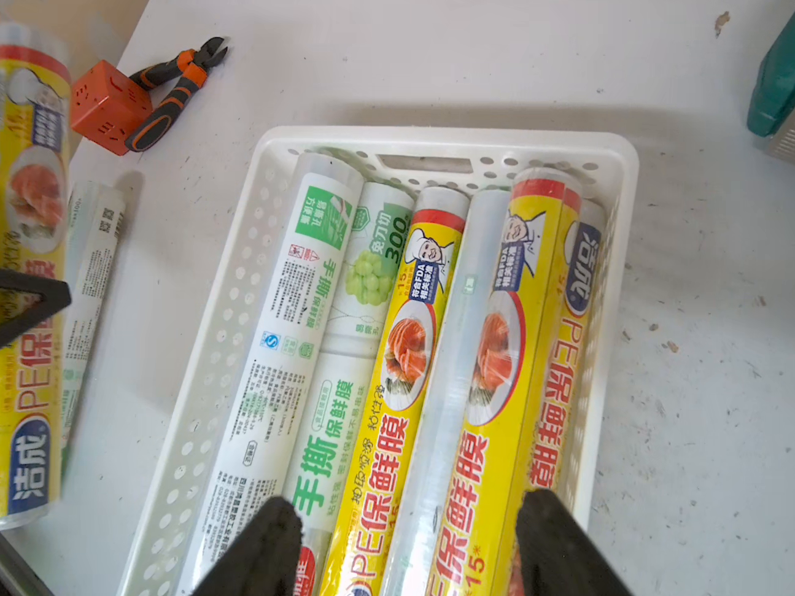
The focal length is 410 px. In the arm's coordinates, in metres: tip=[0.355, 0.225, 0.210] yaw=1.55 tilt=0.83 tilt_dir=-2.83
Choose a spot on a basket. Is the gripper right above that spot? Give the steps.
Basket: pixel (467, 159)
Where the gripper would land: (482, 472)
Offset right in the picture ~ -0.002 m
Offset up in the picture ~ 0.172 m
Picture right, in the arm's axes = (cos(yaw), sin(yaw)) = (cos(1.55), sin(1.55)) = (0.021, 1.000)
Picture up, in the arm's axes = (-sin(yaw), cos(yaw)) = (-1.000, 0.021)
Move = offset right * picture right + offset up * picture up = -0.002 * (0.021, 1.000) + 0.172 * (-1.000, 0.021) = (-0.172, 0.002) m
Target = tip + move = (0.355, 0.225) + (-0.172, 0.002) = (0.183, 0.227) m
Distance to move = sqrt((-0.172)**2 + 0.002**2) = 0.172 m
Lined up (within 0.02 m)? 0.172 >= 0.02, so no
